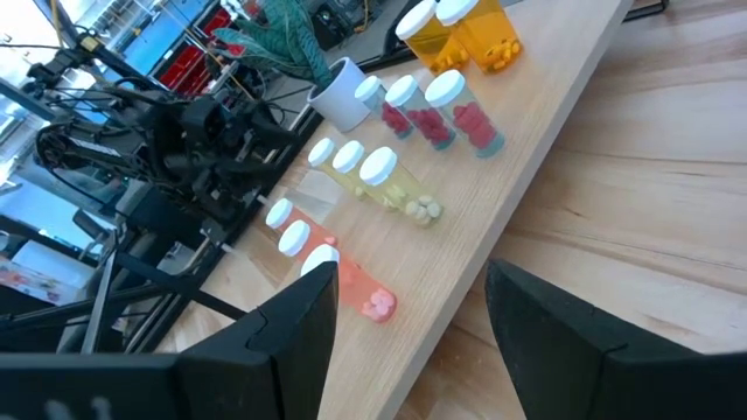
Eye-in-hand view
1. When the round white cap @ x=294, y=238 is moved to the small bottle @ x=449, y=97, does it go right or left in the photo?
a: left b: right
b
2. In the wrist camera image, which vertical direction is the small bottle from the round white cap @ x=294, y=238? Select down or up.
a: down b: up
b
3. Moving forward 8 centimetres, would the gripper's fingertips go farther than the round white cap @ x=294, y=238?
a: No b: Yes
a
